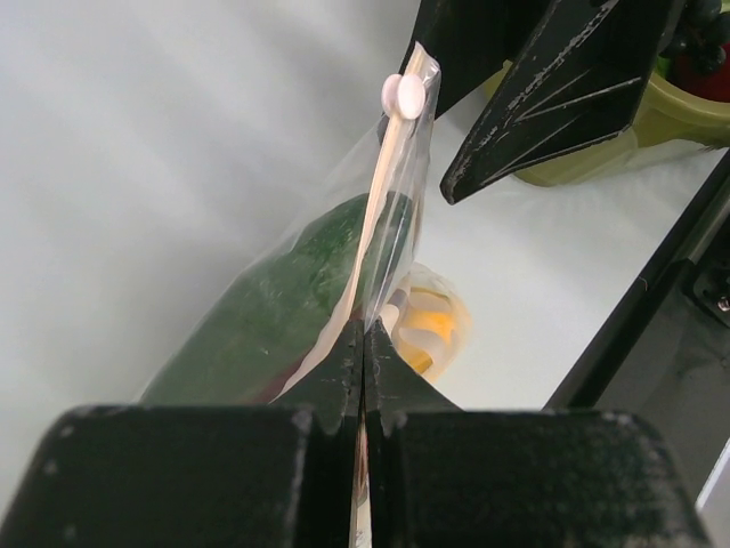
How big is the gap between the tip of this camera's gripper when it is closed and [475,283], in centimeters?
24.2

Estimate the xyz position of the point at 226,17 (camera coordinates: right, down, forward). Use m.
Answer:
(-0.120, -0.214, 0.375)

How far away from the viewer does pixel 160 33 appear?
35.8 cm

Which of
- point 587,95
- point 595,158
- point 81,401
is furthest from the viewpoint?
point 595,158

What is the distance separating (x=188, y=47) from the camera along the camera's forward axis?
0.361 metres

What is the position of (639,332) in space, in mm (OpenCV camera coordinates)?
(247, 56, 399)

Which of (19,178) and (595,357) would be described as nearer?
(19,178)

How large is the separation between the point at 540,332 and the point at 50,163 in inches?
15.78

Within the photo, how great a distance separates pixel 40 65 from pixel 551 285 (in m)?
0.442

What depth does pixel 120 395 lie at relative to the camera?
11.64 inches

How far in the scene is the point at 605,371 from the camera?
389 mm

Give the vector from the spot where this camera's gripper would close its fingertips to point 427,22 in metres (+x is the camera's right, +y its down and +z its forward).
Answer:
(0.024, -0.109, 0.014)

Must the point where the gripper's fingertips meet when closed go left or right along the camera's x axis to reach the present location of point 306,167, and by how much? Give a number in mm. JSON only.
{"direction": "left", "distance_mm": 48}

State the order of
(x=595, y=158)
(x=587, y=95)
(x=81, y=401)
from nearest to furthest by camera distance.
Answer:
(x=587, y=95) → (x=81, y=401) → (x=595, y=158)

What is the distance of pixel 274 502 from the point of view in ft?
0.098

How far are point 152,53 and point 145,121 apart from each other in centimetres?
6.0

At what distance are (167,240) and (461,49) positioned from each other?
9.64 inches

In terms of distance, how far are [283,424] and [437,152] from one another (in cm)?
38.6

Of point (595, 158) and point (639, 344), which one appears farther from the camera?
point (639, 344)

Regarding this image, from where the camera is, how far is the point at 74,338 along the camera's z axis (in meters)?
0.297

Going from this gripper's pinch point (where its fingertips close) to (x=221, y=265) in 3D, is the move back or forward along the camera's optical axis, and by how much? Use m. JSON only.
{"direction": "forward", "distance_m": 0.180}

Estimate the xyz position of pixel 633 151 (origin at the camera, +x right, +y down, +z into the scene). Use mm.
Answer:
(190, -85, 314)

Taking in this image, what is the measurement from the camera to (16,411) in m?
0.278

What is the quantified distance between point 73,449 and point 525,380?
0.375 meters

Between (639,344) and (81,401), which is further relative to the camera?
(639,344)

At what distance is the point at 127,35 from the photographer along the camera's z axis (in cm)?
35.0

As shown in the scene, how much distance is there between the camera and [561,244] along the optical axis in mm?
401
